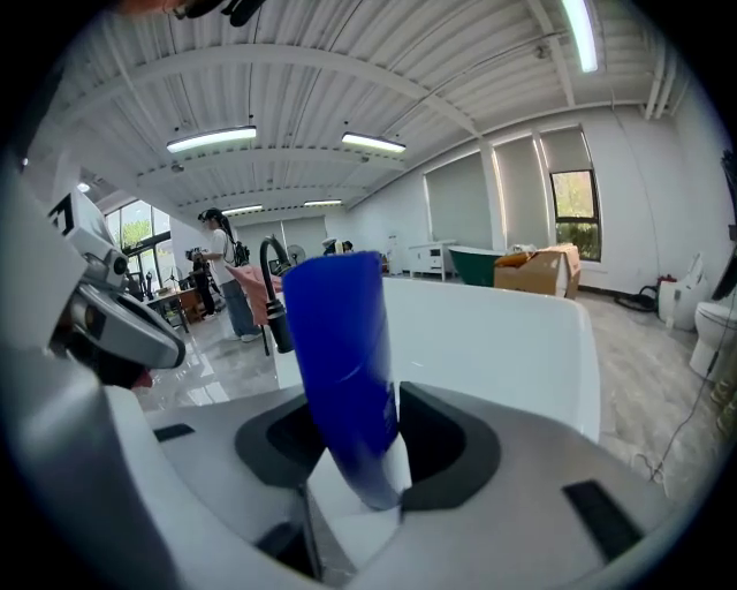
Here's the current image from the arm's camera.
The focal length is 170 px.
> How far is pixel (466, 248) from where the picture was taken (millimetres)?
3037 millimetres
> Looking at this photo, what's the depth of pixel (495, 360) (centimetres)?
54.4 centimetres
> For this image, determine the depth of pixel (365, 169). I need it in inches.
153.1 inches
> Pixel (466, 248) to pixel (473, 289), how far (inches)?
115.3 inches
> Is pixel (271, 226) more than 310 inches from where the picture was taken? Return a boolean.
false
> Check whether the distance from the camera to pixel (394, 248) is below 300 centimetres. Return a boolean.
false
